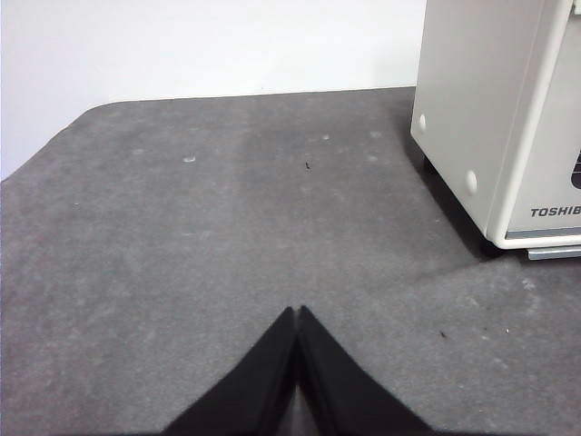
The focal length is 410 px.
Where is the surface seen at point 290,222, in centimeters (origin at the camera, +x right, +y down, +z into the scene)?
(-0.6, 0.4, 37.6)

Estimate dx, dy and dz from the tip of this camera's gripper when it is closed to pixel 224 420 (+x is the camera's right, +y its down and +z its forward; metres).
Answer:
(-0.013, 0.005, -0.053)

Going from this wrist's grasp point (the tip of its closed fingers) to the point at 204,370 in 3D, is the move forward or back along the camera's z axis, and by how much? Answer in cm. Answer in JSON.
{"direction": "forward", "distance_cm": 12.5}

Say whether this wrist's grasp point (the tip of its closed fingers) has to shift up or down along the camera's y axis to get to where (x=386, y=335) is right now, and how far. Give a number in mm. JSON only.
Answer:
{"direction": "down", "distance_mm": 45}

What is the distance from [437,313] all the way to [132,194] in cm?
32.0

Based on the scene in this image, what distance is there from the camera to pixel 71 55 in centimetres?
64.9

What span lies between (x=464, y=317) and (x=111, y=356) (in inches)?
9.00

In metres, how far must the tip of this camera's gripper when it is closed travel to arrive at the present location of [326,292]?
0.178

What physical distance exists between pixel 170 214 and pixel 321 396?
34.6cm

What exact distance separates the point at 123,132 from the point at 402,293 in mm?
467

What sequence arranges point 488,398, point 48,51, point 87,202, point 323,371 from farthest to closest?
1. point 48,51
2. point 87,202
3. point 488,398
4. point 323,371

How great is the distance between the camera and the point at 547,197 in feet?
0.886

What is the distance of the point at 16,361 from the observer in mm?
260

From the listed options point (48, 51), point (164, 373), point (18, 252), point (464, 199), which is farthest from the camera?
point (48, 51)

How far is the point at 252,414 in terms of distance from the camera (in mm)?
71

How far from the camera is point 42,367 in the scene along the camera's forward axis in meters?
0.255

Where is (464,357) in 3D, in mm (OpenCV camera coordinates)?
(100, 83, 249)

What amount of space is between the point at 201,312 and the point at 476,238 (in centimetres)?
22.8

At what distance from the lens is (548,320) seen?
27.0 centimetres

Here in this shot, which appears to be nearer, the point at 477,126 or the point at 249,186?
the point at 477,126

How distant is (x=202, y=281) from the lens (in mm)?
315

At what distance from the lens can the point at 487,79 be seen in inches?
10.89

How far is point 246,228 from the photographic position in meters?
0.372

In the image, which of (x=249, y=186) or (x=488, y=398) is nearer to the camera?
(x=488, y=398)

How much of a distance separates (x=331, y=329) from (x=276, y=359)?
188 mm

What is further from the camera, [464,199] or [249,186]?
[249,186]

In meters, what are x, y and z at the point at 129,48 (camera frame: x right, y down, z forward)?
(-0.263, -0.266, 0.649)
